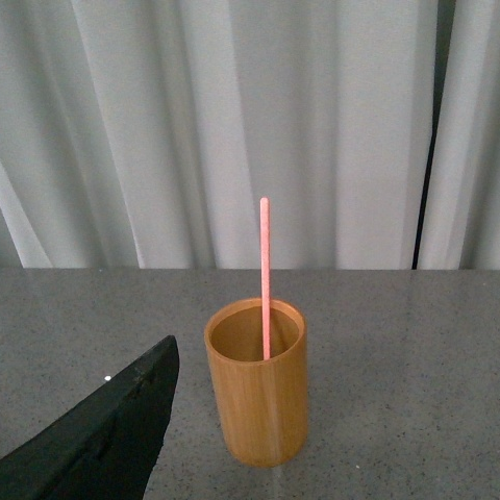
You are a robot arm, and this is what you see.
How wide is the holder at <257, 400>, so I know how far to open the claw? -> About 0.075 metres
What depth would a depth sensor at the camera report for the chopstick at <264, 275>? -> About 0.355 metres
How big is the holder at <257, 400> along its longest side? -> About 0.146 metres
